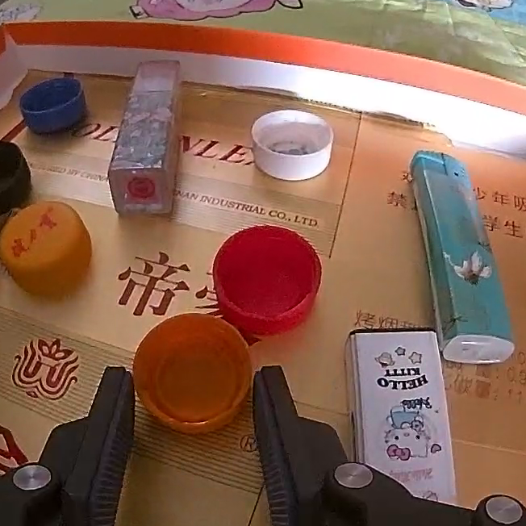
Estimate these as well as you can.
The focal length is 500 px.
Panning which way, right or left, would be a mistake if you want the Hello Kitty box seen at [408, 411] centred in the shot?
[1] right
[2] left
2
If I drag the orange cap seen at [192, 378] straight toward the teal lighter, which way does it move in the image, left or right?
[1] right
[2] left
1
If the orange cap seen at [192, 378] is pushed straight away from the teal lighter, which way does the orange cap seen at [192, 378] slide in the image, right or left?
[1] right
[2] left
2
